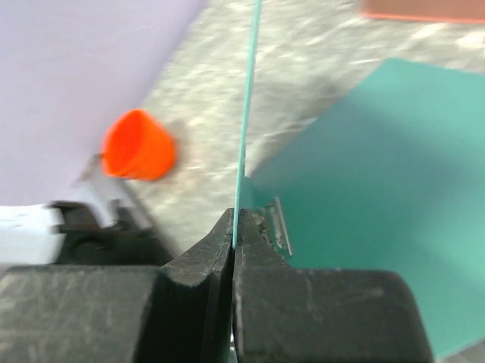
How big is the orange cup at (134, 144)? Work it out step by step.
Physical size ≈ 12.7 cm
Edges: (103, 144), (173, 144)
Size in the image = 173 - 103 = 70 px
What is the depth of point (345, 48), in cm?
39.7
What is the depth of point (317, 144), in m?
0.375
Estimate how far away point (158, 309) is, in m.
0.036
